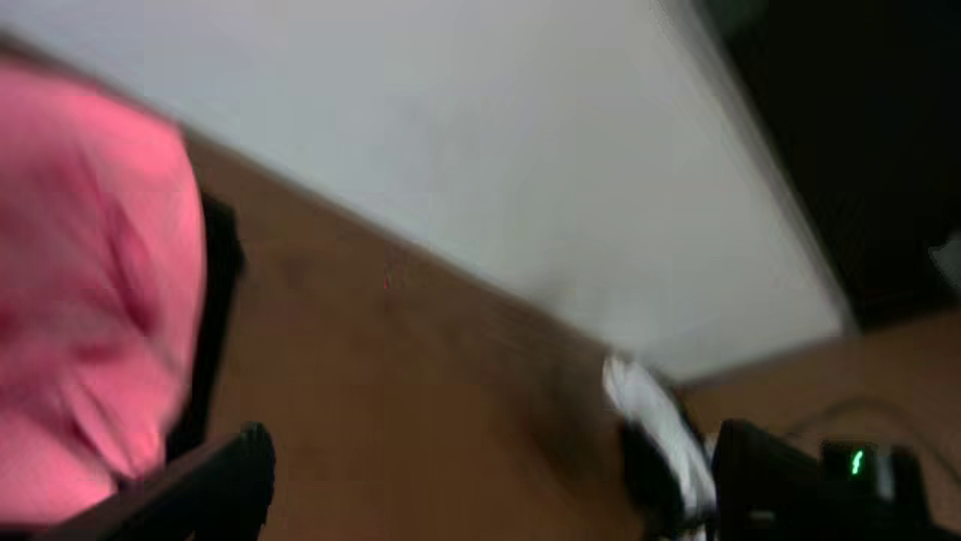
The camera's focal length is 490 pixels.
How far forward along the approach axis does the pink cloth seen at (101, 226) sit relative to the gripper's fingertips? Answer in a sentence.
The remaining forward travel before the fingers are even with the pink cloth seen at (101, 226) is 16.1 centimetres.

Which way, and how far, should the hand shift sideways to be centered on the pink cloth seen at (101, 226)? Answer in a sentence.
The off-center distance of the pink cloth seen at (101, 226) from the gripper centerline is 19.7 centimetres left.

